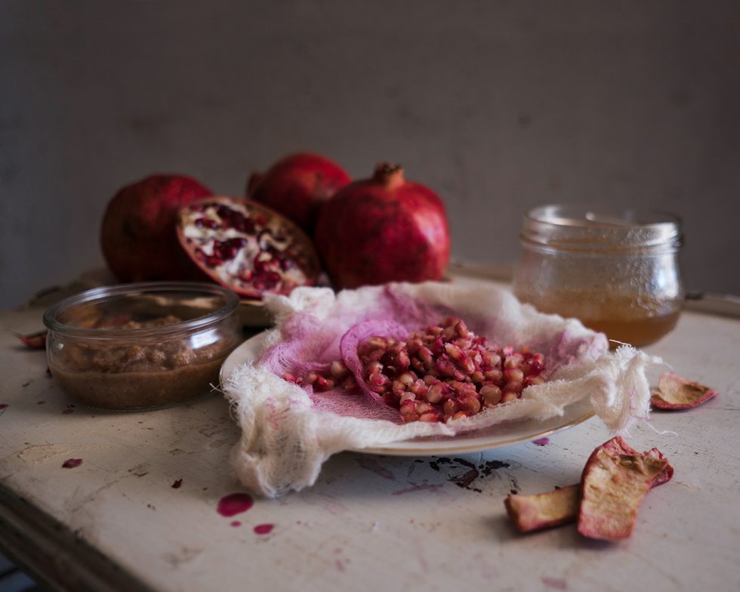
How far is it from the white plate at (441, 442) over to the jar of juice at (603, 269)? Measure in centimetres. Around 20.1 centimetres
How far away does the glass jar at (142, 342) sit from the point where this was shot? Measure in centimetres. Around 51.1 centimetres
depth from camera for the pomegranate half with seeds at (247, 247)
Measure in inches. Around 26.8 inches
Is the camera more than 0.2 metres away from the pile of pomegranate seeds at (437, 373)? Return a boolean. True
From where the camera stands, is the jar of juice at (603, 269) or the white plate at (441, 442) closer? The white plate
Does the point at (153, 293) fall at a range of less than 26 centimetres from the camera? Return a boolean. False
